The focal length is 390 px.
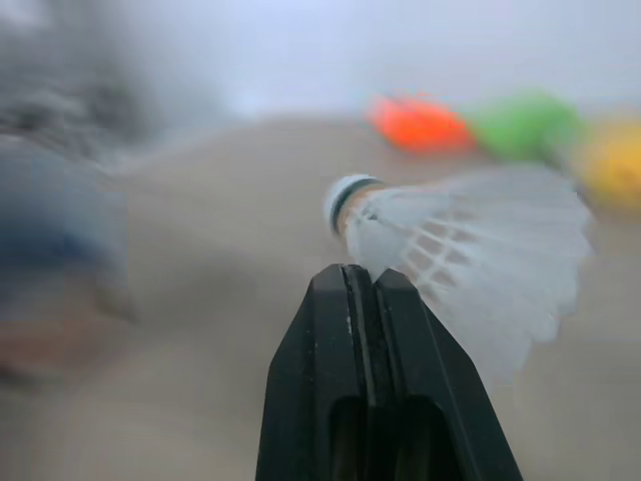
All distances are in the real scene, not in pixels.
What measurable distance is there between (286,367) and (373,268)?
0.038 m

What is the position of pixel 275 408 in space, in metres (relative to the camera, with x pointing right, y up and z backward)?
(-0.007, -0.025, -0.059)

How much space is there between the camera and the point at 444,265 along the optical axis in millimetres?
131

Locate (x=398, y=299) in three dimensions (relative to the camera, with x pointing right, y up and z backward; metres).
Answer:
(0.014, -0.011, -0.073)

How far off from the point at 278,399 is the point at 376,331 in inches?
0.80

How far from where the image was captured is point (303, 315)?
74 millimetres

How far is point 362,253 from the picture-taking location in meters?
0.096

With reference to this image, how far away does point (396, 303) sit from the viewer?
7.2cm

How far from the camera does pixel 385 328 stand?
6.8 cm

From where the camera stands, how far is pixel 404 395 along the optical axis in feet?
0.191

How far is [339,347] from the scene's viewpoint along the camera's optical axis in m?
0.063

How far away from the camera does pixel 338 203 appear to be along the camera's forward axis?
12.2cm

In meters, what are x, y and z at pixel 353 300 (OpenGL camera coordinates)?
(0.006, -0.011, -0.075)

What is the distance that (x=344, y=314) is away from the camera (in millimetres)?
70
